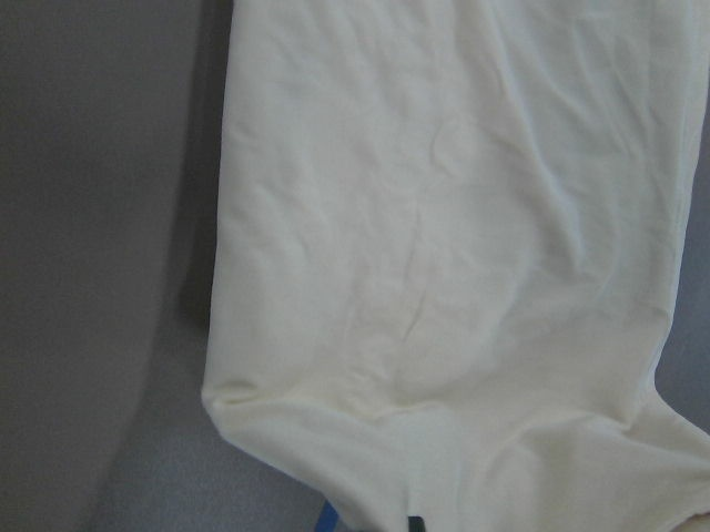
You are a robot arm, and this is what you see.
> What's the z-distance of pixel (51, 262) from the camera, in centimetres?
18.5 centimetres
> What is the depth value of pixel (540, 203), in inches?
10.4 inches
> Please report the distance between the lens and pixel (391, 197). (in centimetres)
22.7 centimetres
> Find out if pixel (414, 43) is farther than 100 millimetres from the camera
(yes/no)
Yes
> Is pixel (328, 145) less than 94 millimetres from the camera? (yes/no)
No
